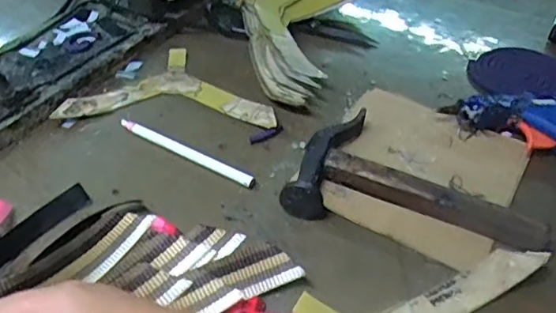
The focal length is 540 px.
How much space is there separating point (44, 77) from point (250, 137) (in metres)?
0.205

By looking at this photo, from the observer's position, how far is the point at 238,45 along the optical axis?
575 mm

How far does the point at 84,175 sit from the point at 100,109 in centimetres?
8.2

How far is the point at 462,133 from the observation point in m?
0.477

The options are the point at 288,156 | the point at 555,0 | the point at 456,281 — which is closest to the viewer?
the point at 456,281

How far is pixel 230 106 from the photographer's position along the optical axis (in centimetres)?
50.6

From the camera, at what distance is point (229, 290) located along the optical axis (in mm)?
341

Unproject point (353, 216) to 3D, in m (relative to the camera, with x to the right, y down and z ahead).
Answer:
(0.058, 0.046, 0.415)

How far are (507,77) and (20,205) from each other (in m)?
0.466

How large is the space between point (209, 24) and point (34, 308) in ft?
1.390

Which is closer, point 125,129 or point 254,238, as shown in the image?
point 254,238

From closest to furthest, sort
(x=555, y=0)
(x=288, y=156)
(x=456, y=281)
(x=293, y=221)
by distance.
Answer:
1. (x=456, y=281)
2. (x=293, y=221)
3. (x=288, y=156)
4. (x=555, y=0)

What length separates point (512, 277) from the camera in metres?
0.364

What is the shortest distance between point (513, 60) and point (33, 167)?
46.7 centimetres

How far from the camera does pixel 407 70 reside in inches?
21.71

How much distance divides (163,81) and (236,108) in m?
0.088

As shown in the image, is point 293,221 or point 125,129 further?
point 125,129

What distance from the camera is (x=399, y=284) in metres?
0.370

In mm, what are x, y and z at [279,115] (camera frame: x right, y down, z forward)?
(2, -38, 497)

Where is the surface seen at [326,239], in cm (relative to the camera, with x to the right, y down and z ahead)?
(3.6, 6.1, 40.0)

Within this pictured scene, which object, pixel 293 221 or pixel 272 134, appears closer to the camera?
pixel 293 221

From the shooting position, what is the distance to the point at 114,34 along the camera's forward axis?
563 millimetres

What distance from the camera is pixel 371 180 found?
41.2 cm
